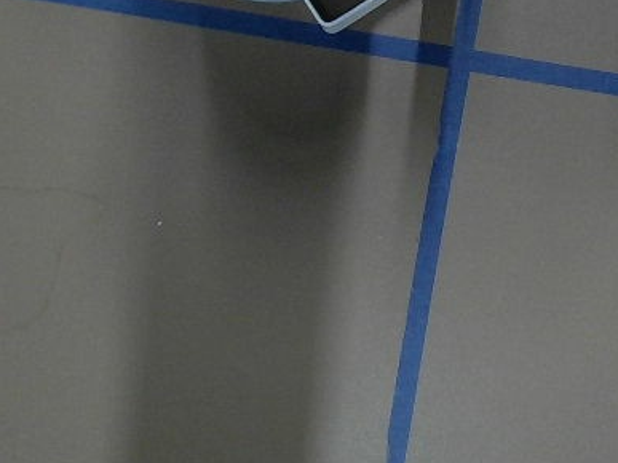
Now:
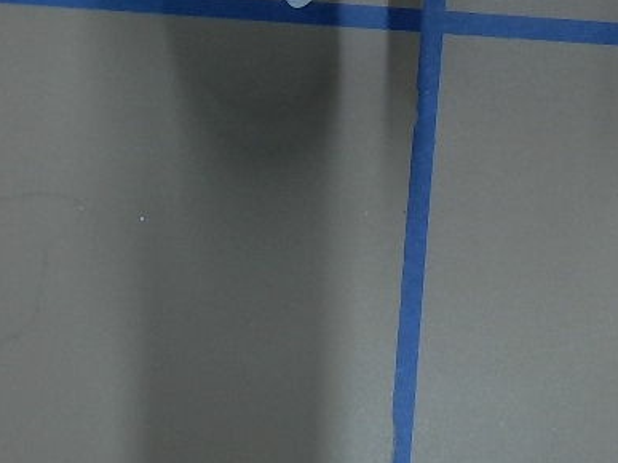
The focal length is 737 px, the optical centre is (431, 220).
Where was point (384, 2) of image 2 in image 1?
[415, 36]
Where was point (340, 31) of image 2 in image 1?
[371, 59]
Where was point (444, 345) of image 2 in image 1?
[444, 372]
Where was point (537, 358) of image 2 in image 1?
[532, 392]
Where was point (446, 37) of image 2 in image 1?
[472, 75]
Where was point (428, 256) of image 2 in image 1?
[436, 284]
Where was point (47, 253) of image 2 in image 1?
[62, 249]
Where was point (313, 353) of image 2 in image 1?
[316, 370]
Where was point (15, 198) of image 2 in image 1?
[35, 193]
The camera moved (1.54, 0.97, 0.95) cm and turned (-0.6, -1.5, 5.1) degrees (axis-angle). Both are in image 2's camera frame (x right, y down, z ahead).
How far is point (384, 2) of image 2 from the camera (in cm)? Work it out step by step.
In image 1: (415, 36)
Lens distortion: small
Corrected for the turn = (415, 36) rotated by (0.6, 1.5, -5.1) degrees = (418, 29)
Parallax in x = 418 - 384 = 34 px
Pixels from centre = 418 - 431 = -13 px
Depth = (focal length * move right - pixels from centre * move ahead) / parallax = (737 * 1.54 - (-13) * 0.95) / 34 = (1134.98 - (-12.35)) / 34 = 1147.33 / 34 = 33.7 cm
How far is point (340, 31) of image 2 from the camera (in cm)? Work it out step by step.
In image 1: (371, 59)
Lens distortion: small
Corrected for the turn = (371, 59) rotated by (0.6, 1.5, -5.1) degrees = (376, 56)
Parallax in x = 376 - 340 = 36 px
Pixels from centre = 376 - 431 = -55 px
Depth = (focal length * move right - pixels from centre * move ahead) / parallax = (737 * 1.54 - (-55) * 0.95) / 36 = (1134.98 - (-52.25)) / 36 = 1187.23 / 36 = 33.0 cm
